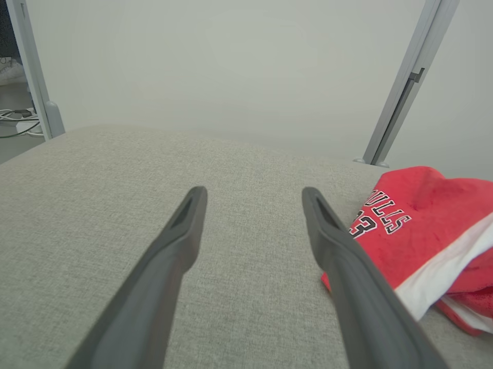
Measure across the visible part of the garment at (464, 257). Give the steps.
Real span ≈ 12.2 cm
Edges: (450, 318), (482, 180)
Span in the image = √((482 − 450)² + (318 − 180)²) = 142 px
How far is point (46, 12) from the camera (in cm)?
62.4
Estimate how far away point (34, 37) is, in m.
0.662
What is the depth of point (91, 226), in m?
0.233
